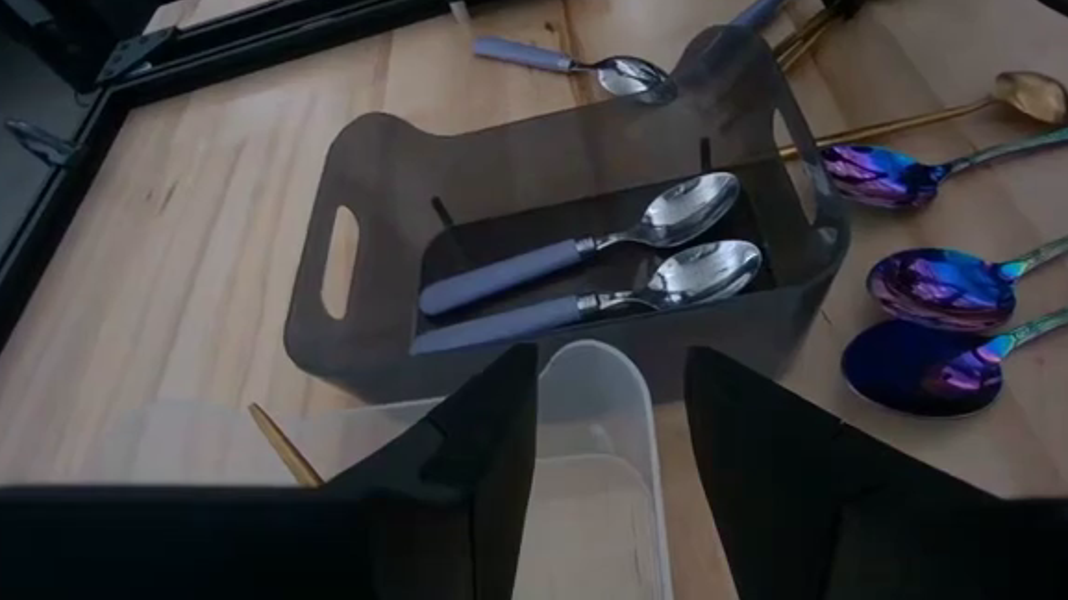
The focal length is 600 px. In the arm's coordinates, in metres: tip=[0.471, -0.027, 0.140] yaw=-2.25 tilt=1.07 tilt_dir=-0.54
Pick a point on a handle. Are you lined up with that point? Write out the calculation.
Handle: at (554, 313)
Where the gripper would land, going straight down: (695, 571)
Gap right in the picture ≈ -0.047 m
Gap up in the picture ≈ 0.106 m
Picture right, in the arm's axes = (cos(yaw), sin(yaw)) = (cos(-2.25), sin(-2.25)) = (-0.628, -0.778)
Picture up, in the arm's axes = (-sin(yaw), cos(yaw)) = (0.778, -0.628)
Move = gap right × picture right + gap up × picture up = -0.047 × (-0.628, -0.778) + 0.106 × (0.778, -0.628) = (0.112, -0.030) m
New position = tip + move = (0.471, -0.027) + (0.112, -0.030) = (0.583, -0.057) m
Length of the move = √(0.112² + (-0.030)²) = 0.116 m
Lined up (within 0.02 m)? 0.116 ≥ 0.02, so no
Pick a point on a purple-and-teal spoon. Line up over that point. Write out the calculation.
Purple-and-teal spoon: at (944, 289)
Where the gripper would land, going straight down: (695, 571)
Gap right in the picture ≈ 0.107 m
Gap up in the picture ≈ 0.084 m
Picture right, in the arm's axes = (cos(yaw), sin(yaw)) = (cos(-2.25), sin(-2.25)) = (-0.628, -0.778)
Picture up, in the arm's axes = (-sin(yaw), cos(yaw)) = (0.778, -0.628)
Move = gap right × picture right + gap up × picture up = 0.107 × (-0.628, -0.778) + 0.084 × (0.778, -0.628) = (-0.002, -0.136) m
New position = tip + move = (0.471, -0.027) + (-0.002, -0.136) = (0.469, -0.163) m
Length of the move = √((-0.002)² + (-0.136)²) = 0.136 m
Lined up already (within 0.02 m)? 0.136 ≥ 0.02, so no
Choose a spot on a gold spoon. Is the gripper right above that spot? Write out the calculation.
Gold spoon: at (1031, 91)
Where the gripper would land, going straight down: (695, 571)
Gap right in the picture ≈ 0.186 m
Gap up in the picture ≈ 0.191 m
Picture right, in the arm's axes = (cos(yaw), sin(yaw)) = (cos(-2.25), sin(-2.25)) = (-0.628, -0.778)
Picture up, in the arm's axes = (-sin(yaw), cos(yaw)) = (0.778, -0.628)
Move = gap right × picture right + gap up × picture up = 0.186 × (-0.628, -0.778) + 0.191 × (0.778, -0.628) = (0.032, -0.265) m
New position = tip + move = (0.471, -0.027) + (0.032, -0.265) = (0.503, -0.292) m
Length of the move = √(0.032² + (-0.265)²) = 0.267 m
Lined up (within 0.02 m)? 0.267 ≥ 0.02, so no
